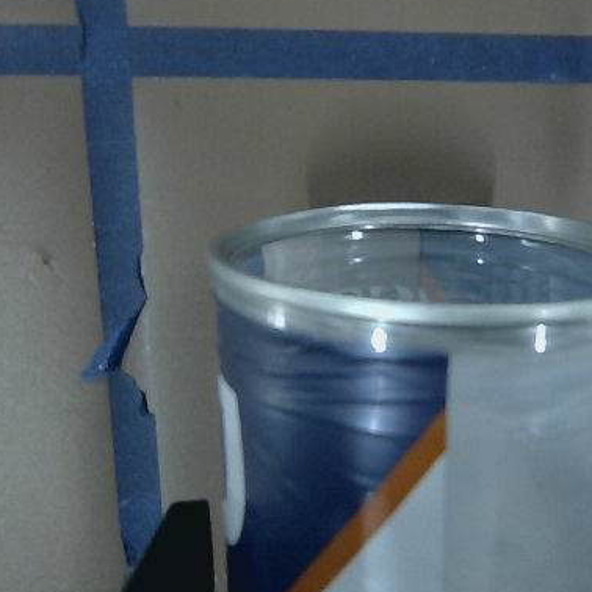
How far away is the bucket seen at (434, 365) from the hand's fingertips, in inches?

Distance is 3 in.

